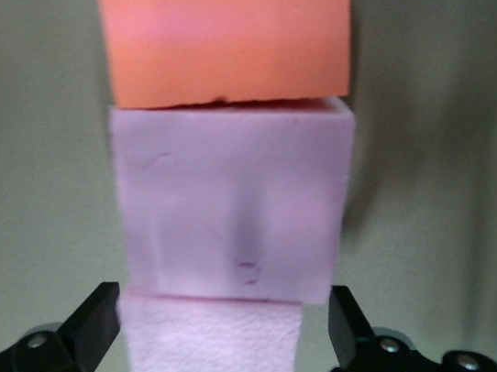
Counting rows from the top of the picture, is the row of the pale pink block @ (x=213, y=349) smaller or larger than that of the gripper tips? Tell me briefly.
The row number is larger for the pale pink block @ (x=213, y=349).
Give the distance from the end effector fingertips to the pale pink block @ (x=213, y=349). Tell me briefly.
The Euclidean distance from the gripper fingertips to the pale pink block @ (x=213, y=349) is 4.7 cm.
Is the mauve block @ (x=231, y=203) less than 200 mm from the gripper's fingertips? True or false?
True.
